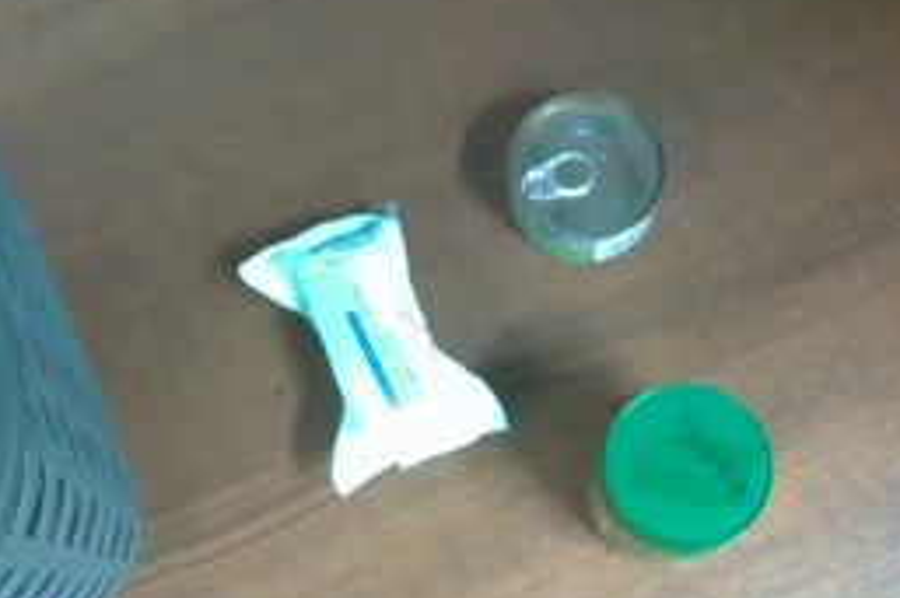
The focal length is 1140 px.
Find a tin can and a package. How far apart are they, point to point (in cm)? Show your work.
Tin can: pixel (583, 155), depth ≈ 54.1 cm
Package: pixel (334, 274), depth ≈ 52.5 cm
Difference in the image plane ≈ 13.0 cm
Depth difference = 54.1 - 52.5 = 1.6 cm
Total distance = √(difference in the image plane² + depth difference²) = √(13.0² + 1.6²) = 13.1 cm
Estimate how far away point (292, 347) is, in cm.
55.5
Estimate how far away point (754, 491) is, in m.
0.44
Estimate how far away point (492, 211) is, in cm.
57.0
